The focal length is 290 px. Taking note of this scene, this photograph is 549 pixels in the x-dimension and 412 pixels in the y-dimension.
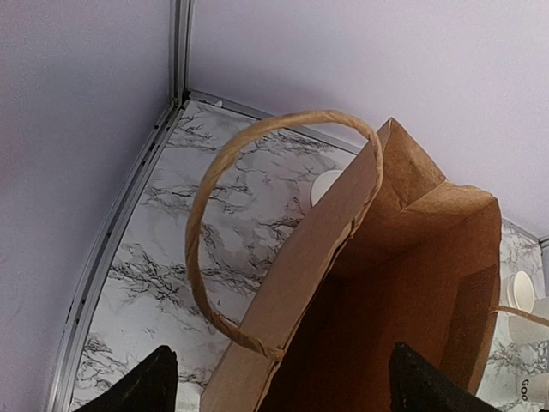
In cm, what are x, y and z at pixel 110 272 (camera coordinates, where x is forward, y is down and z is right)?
(37.2, 9.0, -25.1)

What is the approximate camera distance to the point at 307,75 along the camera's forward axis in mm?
489

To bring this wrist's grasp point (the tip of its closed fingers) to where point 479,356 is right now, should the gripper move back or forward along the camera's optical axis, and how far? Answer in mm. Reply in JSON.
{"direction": "forward", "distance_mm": 46}

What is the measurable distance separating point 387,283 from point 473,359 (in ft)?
0.518

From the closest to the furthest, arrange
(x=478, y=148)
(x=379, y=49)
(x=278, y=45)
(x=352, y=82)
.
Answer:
(x=379, y=49) → (x=278, y=45) → (x=352, y=82) → (x=478, y=148)

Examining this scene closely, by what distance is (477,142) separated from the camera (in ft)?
1.661

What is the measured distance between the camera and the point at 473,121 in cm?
46.6

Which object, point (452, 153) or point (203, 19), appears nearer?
point (203, 19)

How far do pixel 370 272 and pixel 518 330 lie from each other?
527 mm

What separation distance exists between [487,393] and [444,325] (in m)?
0.519

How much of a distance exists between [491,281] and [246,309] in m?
0.326

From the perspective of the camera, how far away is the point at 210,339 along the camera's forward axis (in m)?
0.374

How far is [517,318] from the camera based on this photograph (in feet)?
1.666

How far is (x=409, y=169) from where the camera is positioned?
0.663 ft

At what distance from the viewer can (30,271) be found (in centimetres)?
24.5

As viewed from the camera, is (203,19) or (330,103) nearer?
(203,19)

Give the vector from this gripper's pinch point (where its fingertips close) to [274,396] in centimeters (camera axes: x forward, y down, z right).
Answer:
(25.2, 20.3, -0.8)

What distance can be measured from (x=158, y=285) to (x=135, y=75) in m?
0.318

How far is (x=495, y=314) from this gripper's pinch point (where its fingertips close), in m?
0.156

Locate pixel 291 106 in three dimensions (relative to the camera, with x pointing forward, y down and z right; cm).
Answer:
(56.0, -21.3, 2.3)

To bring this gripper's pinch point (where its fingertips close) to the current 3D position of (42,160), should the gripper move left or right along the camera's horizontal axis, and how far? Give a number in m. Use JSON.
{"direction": "left", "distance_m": 0.250}

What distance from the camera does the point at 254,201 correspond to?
48.0 centimetres

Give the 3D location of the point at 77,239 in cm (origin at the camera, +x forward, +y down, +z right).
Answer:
(35.1, 4.0, -29.5)

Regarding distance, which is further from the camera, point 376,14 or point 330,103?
point 330,103

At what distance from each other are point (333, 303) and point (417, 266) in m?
0.168

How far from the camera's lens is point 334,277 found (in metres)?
0.406

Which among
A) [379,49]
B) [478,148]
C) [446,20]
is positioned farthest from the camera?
[478,148]
